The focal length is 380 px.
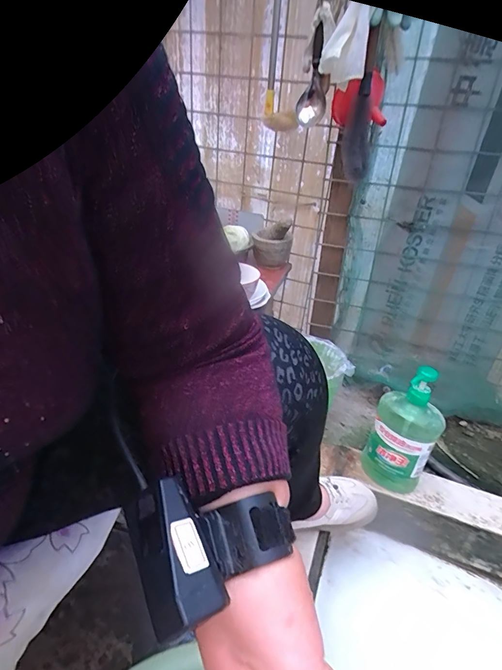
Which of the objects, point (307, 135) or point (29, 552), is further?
point (307, 135)

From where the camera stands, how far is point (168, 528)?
0.193 meters

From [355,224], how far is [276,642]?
0.958m

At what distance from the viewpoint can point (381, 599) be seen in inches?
28.60

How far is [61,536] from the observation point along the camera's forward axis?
0.396 meters

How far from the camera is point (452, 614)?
685 mm

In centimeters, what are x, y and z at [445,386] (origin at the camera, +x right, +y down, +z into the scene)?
(55.5, 14.6, 109.7)

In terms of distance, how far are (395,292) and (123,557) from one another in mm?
902

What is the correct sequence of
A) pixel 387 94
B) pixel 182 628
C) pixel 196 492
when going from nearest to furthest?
pixel 182 628, pixel 196 492, pixel 387 94

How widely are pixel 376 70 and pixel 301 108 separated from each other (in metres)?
0.163

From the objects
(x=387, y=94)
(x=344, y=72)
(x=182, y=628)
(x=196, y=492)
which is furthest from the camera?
(x=387, y=94)

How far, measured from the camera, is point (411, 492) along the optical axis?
2.459 ft

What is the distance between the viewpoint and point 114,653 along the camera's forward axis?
0.573 m

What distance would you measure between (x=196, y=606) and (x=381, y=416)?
606 millimetres

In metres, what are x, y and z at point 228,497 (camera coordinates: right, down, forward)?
(-0.013, 0.093, 0.220)

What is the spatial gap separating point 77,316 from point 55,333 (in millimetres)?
13

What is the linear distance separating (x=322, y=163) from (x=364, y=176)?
4.31 inches

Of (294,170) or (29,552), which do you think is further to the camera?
(294,170)

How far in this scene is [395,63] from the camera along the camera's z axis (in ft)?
2.495

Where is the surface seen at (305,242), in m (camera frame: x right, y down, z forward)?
(0.158, -0.267, 1.112)

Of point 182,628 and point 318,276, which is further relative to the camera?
point 318,276

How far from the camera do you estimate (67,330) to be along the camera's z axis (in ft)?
0.625

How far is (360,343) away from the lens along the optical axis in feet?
3.803
